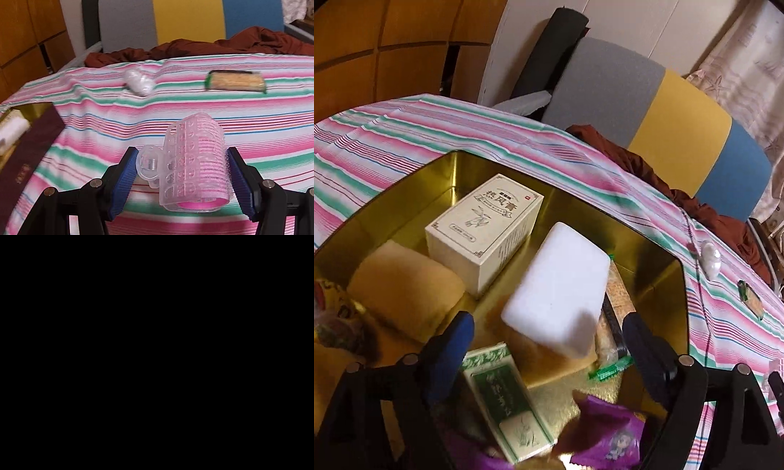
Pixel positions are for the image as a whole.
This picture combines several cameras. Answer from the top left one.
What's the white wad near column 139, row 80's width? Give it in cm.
Approximately 4.0 cm

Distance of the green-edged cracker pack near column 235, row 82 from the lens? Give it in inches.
Approximately 10.7 in

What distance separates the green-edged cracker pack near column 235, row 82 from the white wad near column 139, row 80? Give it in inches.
Approximately 6.8 in

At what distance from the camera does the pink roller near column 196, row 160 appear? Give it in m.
Approximately 0.104 m

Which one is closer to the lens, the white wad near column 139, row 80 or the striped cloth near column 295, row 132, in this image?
The striped cloth

